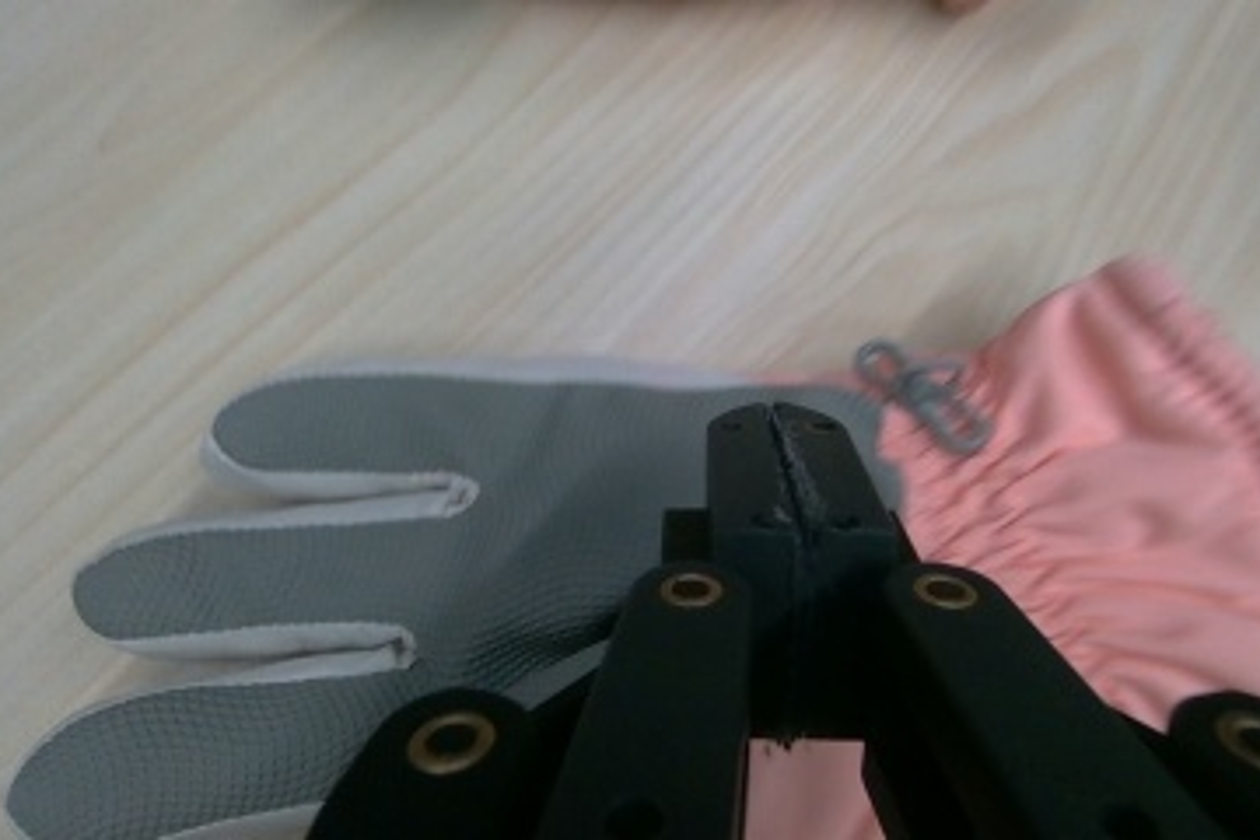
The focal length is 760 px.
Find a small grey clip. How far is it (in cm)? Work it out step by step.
Position in the image: (918, 397)
Edges: (872, 343), (986, 435)
Size in pixels = sqrt((986 - 872)^2 + (435 - 343)^2) = 146 px
True size: about 3.3 cm
Depth = focal length * true size / size in pixels = 760 * 3.3 / 146 = 17.2 cm
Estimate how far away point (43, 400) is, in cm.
16.5
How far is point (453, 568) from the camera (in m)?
0.149
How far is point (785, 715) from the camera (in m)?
0.081
